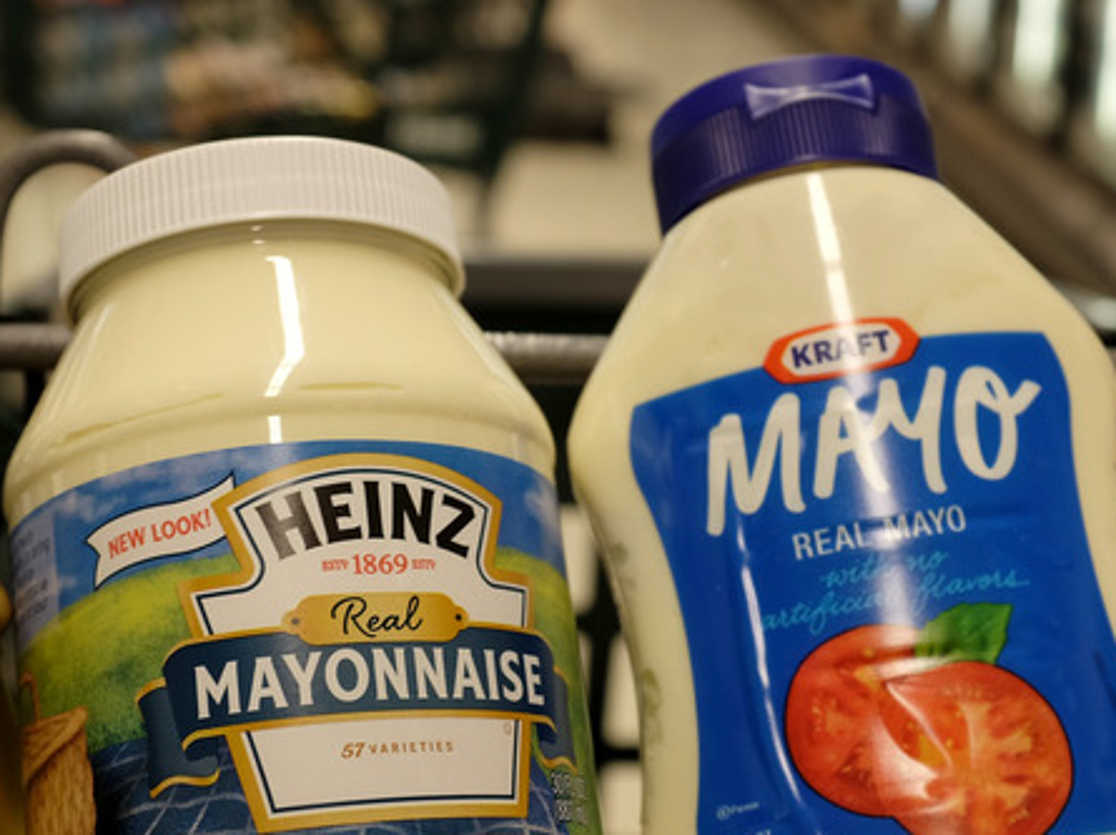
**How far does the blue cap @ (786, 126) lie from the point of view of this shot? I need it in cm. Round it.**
Around 45 cm

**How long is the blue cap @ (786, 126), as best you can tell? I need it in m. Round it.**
Around 0.06 m

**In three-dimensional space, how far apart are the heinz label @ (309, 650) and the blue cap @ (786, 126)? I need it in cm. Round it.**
Around 15 cm

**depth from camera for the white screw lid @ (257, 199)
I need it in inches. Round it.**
Around 17 in

